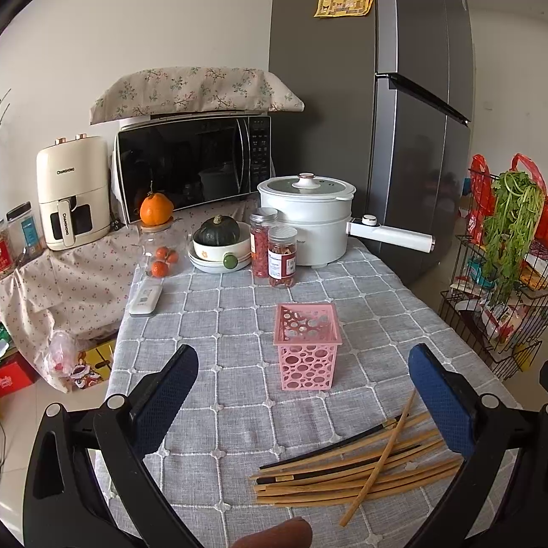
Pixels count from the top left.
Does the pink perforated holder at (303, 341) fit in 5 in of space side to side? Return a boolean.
True
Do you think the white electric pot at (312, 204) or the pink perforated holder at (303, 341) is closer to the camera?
The pink perforated holder is in front.
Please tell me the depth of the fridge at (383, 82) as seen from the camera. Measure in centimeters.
54.6 cm or so.
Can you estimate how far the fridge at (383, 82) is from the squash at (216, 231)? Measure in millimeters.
Roughly 600 mm.
